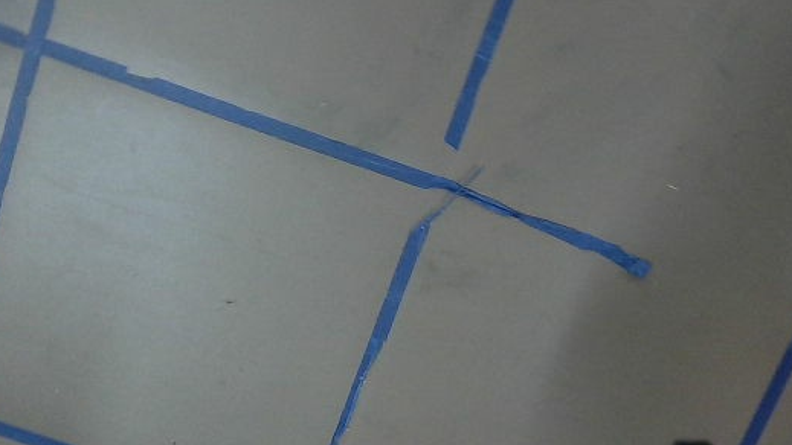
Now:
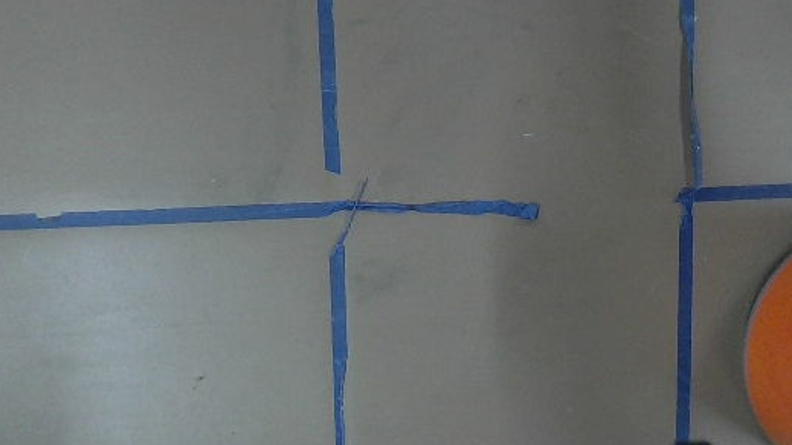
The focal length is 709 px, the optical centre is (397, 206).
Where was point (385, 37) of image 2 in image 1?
[566, 23]
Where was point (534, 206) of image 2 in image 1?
[646, 264]
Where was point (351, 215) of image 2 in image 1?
[451, 198]
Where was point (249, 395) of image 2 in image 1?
[272, 338]
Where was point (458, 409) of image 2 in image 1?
[478, 437]
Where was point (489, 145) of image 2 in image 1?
[626, 181]
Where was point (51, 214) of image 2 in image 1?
[142, 73]
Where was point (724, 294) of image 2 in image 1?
out of view
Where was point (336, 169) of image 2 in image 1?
[455, 144]
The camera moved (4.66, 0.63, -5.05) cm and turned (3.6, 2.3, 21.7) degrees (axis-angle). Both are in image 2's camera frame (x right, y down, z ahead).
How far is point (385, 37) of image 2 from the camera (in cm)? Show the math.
Match in image 1: (566, 23)
Lens distortion: small
Without the rotation = (566, 23) rotated by (-3.6, -2.3, -21.7) degrees = (465, 27)
Disparity in x = 465 - 385 = 80 px
Pixels from centre = 465 - 397 = 68 px
Depth = (focal length * move right - pixels from centre * move ahead) / disparity = (709 * 4.66 - 68 * (-5.05)) / 80 = (3303.94 - (-343.4)) / 80 = 3647.34 / 80 = 45.6 cm
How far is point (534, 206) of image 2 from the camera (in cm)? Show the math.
Match in image 1: (646, 264)
Lens distortion: small
Without the rotation = (646, 264) rotated by (-3.6, -2.3, -21.7) degrees = (628, 217)
Disparity in x = 628 - 534 = 94 px
Pixels from centre = 628 - 397 = 231 px
Depth = (focal length * move right - pixels from centre * move ahead) / disparity = (709 * 4.66 - 231 * (-5.05)) / 94 = (3303.94 - (-1166.55)) / 94 = 4470.49 / 94 = 47.6 cm
